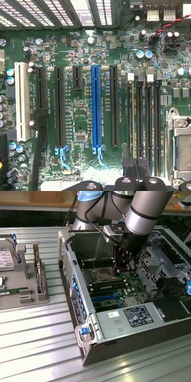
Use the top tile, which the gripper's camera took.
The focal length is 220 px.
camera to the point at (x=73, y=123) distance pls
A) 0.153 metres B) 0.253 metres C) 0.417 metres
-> B
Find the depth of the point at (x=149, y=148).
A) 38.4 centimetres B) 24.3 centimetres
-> B
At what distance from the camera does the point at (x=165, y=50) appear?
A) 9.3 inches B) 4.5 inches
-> A
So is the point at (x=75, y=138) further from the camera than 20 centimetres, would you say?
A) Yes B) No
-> A
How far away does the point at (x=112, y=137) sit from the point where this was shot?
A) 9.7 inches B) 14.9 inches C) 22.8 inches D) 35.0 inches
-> A
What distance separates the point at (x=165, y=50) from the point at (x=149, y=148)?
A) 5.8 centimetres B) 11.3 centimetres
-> B
